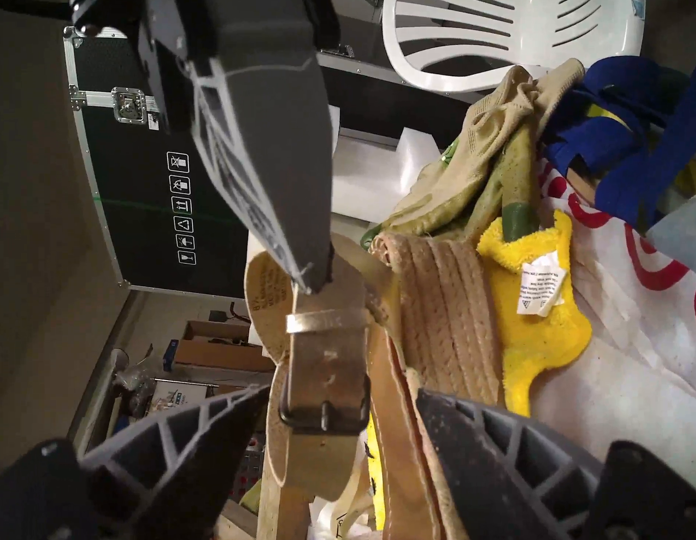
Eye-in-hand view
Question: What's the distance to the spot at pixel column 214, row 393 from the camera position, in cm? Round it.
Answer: Approximately 227 cm.

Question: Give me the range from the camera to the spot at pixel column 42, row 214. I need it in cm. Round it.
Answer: Approximately 261 cm.

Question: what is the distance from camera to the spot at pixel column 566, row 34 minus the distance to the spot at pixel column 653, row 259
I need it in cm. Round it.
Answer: Approximately 67 cm.

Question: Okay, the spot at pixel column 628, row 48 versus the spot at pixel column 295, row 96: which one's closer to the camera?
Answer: The spot at pixel column 295, row 96.

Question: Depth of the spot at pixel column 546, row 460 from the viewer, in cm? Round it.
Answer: Approximately 7 cm.

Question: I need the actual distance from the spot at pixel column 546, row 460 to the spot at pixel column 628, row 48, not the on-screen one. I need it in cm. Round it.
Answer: Approximately 87 cm.

